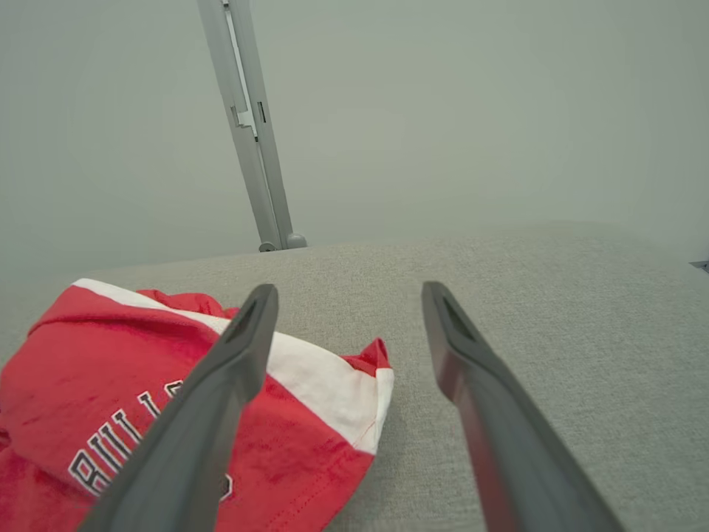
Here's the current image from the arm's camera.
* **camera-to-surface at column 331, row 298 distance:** 33.7 centimeters.
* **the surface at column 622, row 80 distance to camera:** 63.6 centimeters.
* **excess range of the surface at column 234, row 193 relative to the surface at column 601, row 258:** 32.5 centimeters.
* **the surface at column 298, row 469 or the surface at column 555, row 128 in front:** The surface at column 298, row 469.
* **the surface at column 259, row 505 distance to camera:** 16.2 centimeters.
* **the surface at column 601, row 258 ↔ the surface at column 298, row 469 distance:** 35.3 centimeters.
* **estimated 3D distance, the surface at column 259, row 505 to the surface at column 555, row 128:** 74.7 centimeters.
